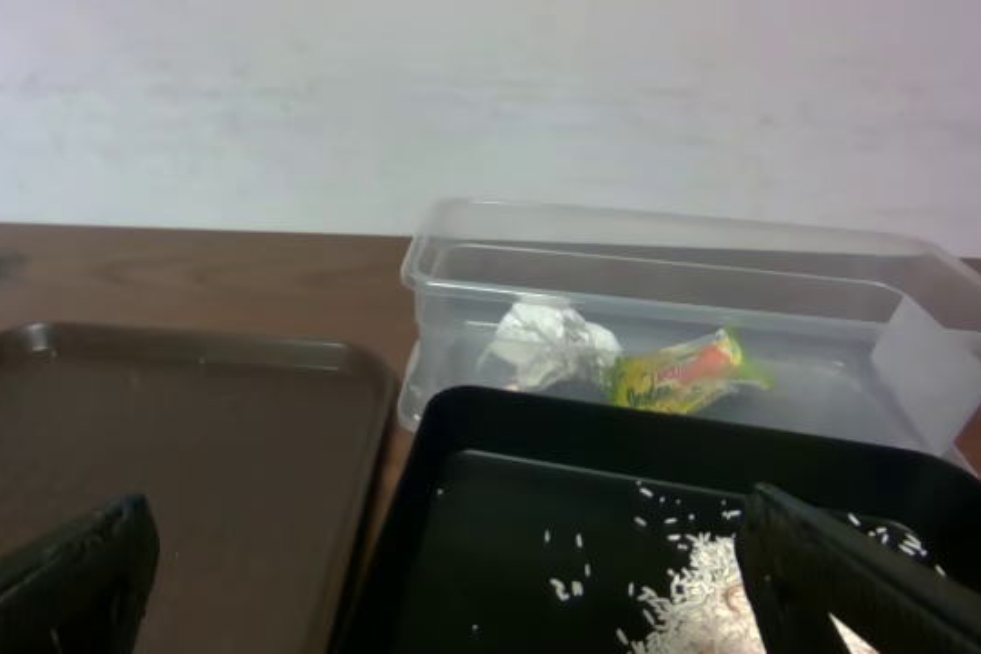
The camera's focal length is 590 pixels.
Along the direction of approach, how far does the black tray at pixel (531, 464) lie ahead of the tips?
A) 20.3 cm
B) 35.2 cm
A)
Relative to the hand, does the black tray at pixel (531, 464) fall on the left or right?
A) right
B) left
A)
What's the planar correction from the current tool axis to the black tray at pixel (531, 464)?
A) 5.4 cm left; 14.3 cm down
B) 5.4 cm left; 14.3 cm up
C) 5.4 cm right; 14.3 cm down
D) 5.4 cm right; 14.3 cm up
C)
